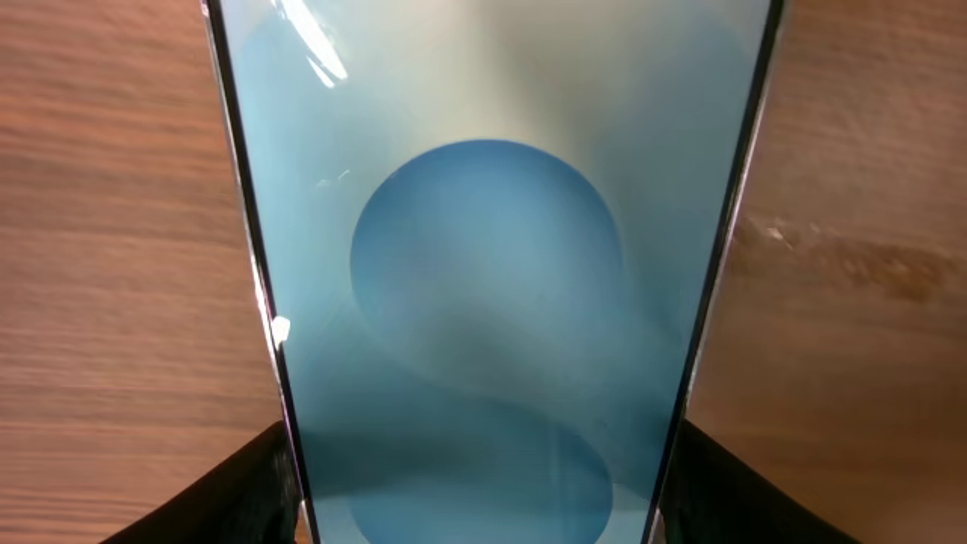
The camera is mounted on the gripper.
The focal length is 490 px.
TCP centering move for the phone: 0 inches right, 2 inches up
